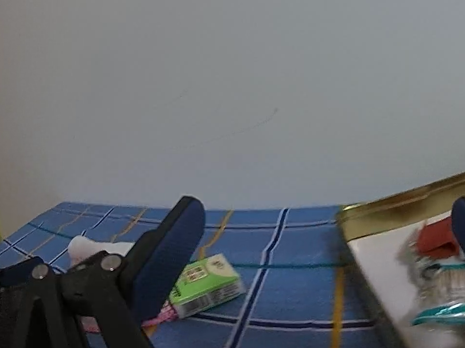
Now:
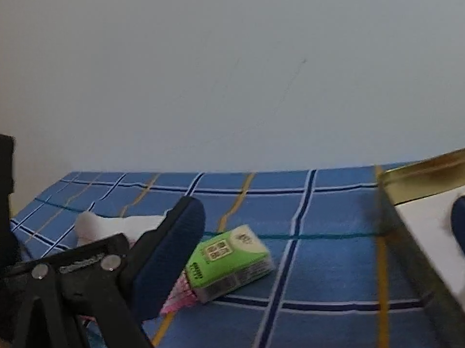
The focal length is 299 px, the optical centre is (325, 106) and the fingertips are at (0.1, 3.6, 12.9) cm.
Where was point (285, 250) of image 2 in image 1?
[255, 277]
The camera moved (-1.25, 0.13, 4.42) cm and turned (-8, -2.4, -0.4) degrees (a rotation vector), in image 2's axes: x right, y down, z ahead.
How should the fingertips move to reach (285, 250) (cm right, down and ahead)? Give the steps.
In image 1: (255, 277)
Lens distortion: too large to triangulate
Depth ≈ 22.2 cm
Right of the camera ≈ -3.2 cm
Down from the camera ≈ 11.8 cm
From the fingertips = (right, down, depth) - fingertips = (-3.2, 11.8, 22.2) - (0.1, 3.6, 12.9) = (-3.3, 8.2, 9.3) cm
Is that point where the fingertips would close? no
